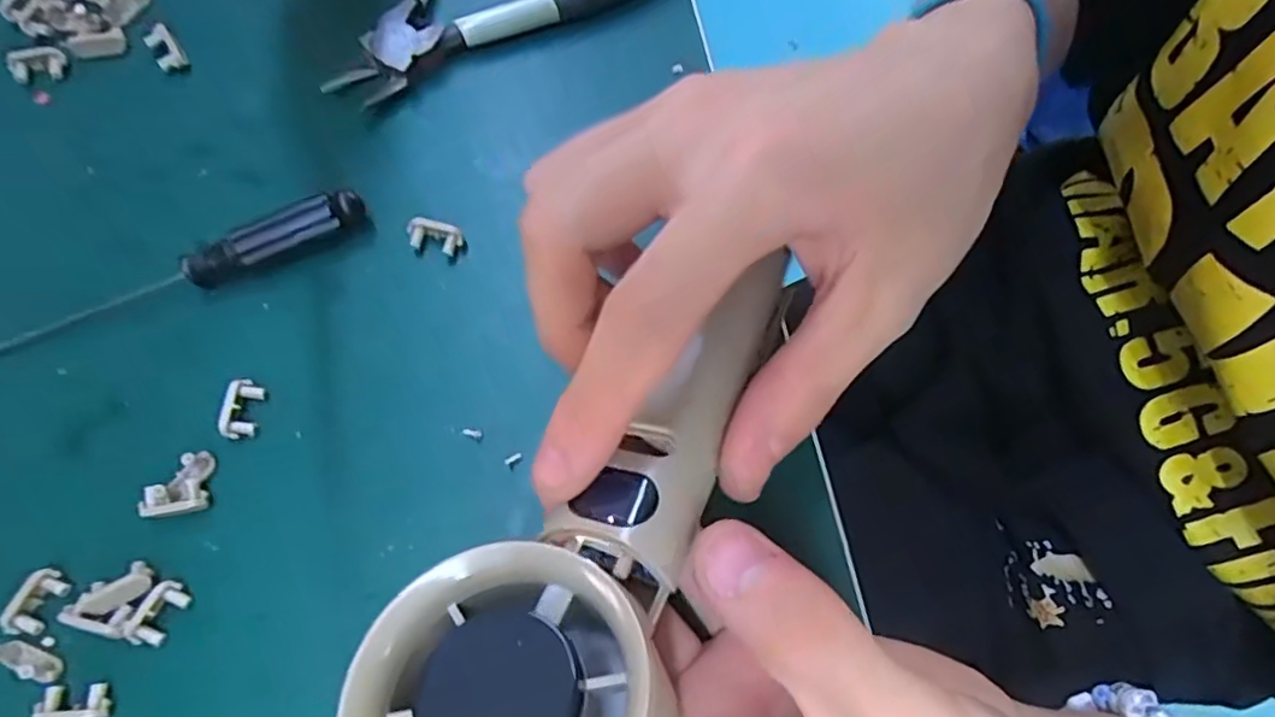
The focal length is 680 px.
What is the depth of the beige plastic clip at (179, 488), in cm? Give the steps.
Endpoints: (139, 501), (212, 501)
Physical size ≈ 2.3 cm
Apparent size = 212 − 139 = 73 px
Depth = focal length × physical size / apparent size = 680 × 2.3 / 73 = 21.4 cm
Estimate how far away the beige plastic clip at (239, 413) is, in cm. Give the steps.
Endpoints: (249, 379), (232, 441)
Physical size ≈ 2.1 cm
Apparent size = √((249 − 232)² + (441 − 379)²) = 64 px
Depth = focal length × physical size / apparent size = 680 × 2.1 / 64 = 22.3 cm
